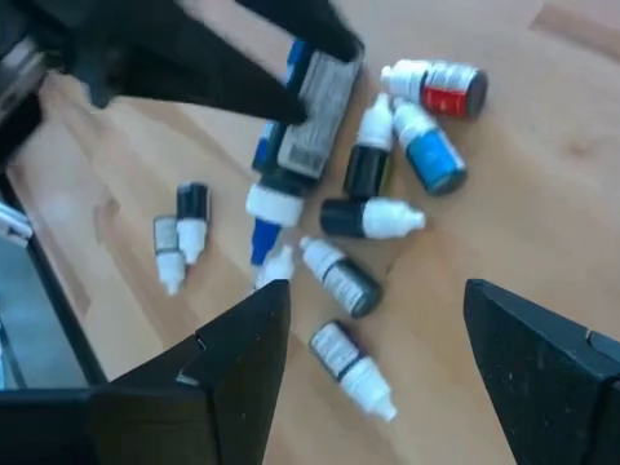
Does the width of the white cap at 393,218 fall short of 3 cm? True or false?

True

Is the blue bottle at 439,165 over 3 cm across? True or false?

False

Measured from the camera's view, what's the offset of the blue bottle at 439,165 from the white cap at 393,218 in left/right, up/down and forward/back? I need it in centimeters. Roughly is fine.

right: 2; up: 2; back: 1

